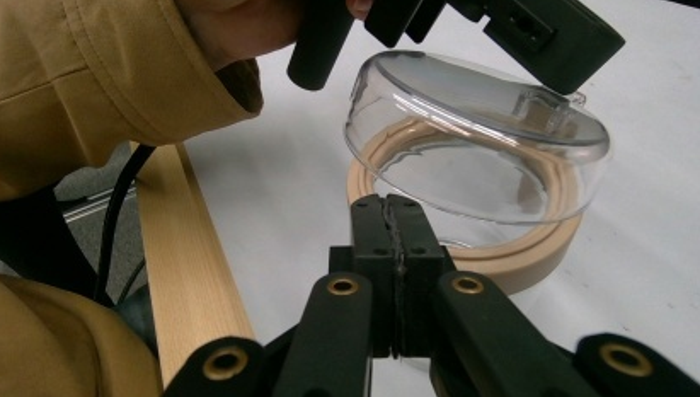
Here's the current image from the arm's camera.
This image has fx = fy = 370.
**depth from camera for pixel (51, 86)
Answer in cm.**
Depth: 19.9 cm.

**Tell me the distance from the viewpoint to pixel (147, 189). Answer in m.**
Maybe 0.305 m.

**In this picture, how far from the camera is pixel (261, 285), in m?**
It's 0.216 m away.

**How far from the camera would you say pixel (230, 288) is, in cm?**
I'd say 23.5 cm.

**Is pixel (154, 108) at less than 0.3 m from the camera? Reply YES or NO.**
YES

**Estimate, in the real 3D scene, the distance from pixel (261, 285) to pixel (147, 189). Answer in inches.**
6.2 in or so.

